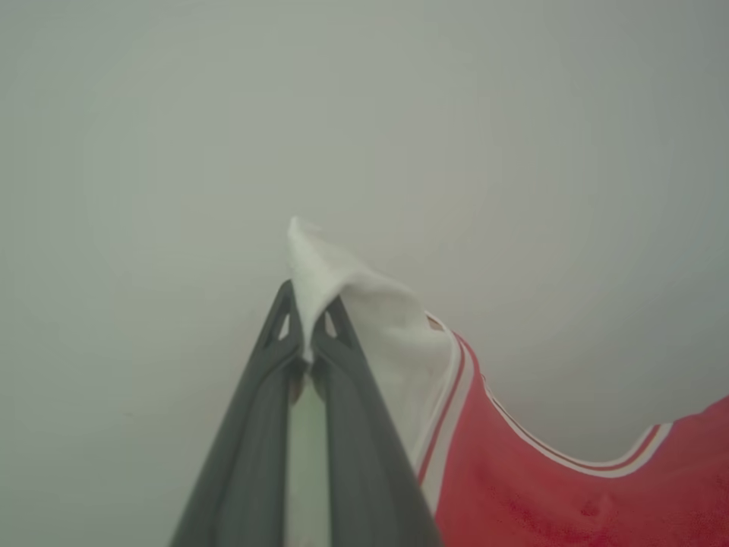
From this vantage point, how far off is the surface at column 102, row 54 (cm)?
~23.3 cm

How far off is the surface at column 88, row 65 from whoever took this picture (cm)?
~23.2 cm

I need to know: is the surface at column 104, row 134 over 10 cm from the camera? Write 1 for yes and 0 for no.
1

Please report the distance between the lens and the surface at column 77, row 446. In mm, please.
~305 mm

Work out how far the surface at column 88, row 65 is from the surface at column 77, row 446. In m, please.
~0.320 m

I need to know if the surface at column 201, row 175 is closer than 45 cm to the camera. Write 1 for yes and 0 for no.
1

